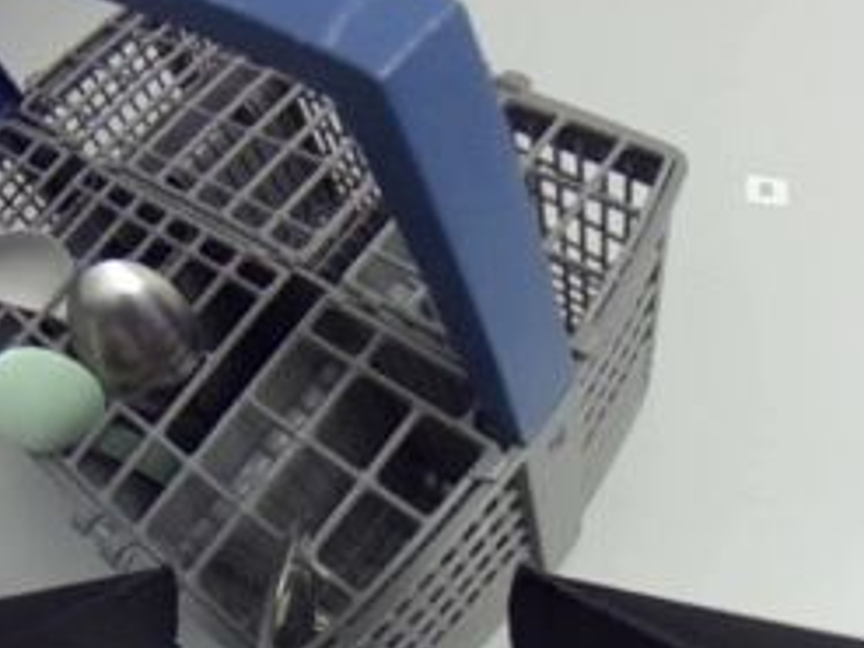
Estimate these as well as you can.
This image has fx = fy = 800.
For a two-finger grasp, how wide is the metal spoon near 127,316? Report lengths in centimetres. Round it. The metal spoon near 127,316: about 3 cm.
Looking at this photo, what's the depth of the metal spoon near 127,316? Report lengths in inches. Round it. I'd say 7 in.
